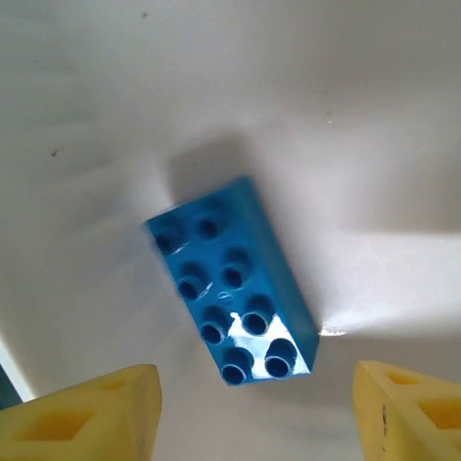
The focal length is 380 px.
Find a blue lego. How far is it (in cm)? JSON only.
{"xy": [216, 244], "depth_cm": 11.3}
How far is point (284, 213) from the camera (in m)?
0.124
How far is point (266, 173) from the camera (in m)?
0.120
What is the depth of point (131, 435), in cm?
7.5
